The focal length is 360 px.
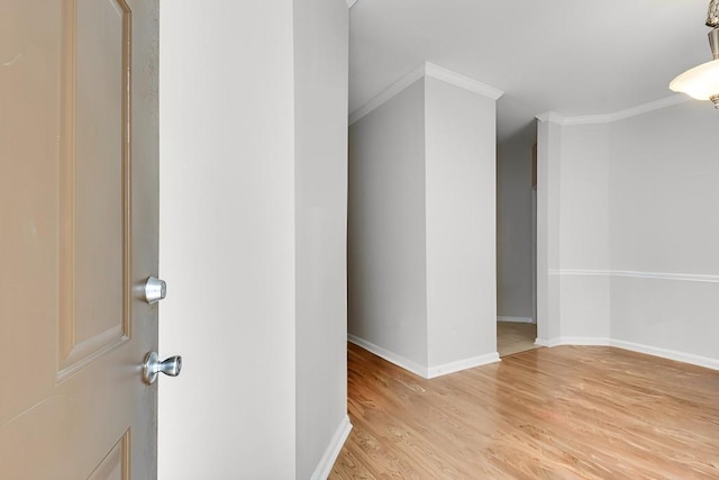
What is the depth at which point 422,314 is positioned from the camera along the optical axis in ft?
10.6

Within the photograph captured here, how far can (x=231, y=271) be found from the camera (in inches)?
49.7

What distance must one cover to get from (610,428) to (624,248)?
2636 millimetres

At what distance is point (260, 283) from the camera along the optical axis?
137 centimetres

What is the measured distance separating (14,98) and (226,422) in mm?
1170

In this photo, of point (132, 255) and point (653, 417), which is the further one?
point (653, 417)

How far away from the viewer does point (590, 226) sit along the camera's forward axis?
14.4ft

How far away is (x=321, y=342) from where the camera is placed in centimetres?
180

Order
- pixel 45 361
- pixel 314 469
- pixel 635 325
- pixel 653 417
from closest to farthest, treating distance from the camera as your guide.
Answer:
pixel 45 361 < pixel 314 469 < pixel 653 417 < pixel 635 325

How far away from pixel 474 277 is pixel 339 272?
1.89m

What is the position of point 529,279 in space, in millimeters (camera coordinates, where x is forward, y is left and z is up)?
(5875, -2755, -637)

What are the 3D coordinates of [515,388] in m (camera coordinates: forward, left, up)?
(2.93, -1.26, -1.20)

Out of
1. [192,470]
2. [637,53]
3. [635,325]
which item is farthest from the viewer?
[635,325]

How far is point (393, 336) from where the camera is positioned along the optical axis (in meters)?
3.62

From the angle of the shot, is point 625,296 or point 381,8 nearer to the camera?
point 381,8

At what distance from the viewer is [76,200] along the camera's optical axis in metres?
0.48

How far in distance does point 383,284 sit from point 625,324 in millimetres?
2850

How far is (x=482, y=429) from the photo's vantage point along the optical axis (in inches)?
89.0

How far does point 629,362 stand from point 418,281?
92.5 inches

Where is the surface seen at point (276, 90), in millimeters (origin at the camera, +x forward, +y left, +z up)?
(1439, 328, 593)

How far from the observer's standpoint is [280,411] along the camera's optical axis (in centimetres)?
143

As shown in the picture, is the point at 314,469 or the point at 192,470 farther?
the point at 314,469

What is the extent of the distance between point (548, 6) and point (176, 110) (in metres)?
2.51
